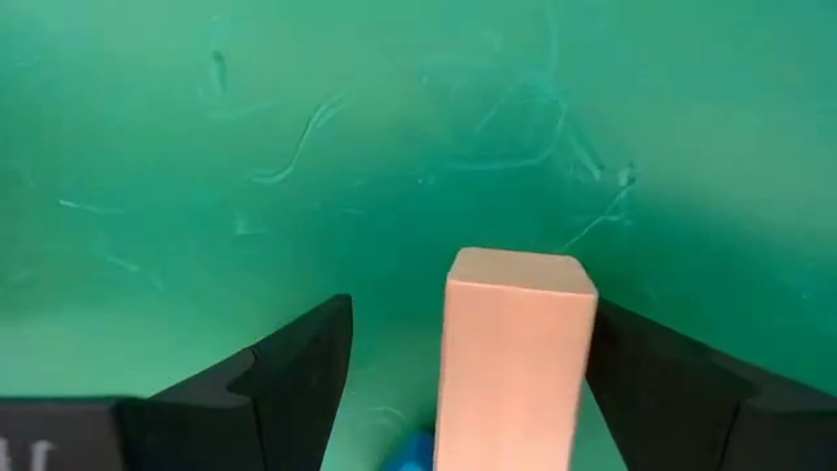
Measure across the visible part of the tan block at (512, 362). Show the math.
Actual size: about 2.8 cm
Endpoints: (442, 358), (585, 368)
Apparent size = sqrt((585 - 442)^2 + (368 - 358)^2) = 143 px
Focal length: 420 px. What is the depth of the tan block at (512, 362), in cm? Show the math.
Distance = focal length * actual size / apparent size = 420 * 2.8 / 143 = 8.2 cm
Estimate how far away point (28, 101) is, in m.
0.119
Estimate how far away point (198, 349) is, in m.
0.131
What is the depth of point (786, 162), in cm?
9.4
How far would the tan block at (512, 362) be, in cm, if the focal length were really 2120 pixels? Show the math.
Distance = focal length * actual size / apparent size = 2120 * 2.8 / 143 = 41.5 cm
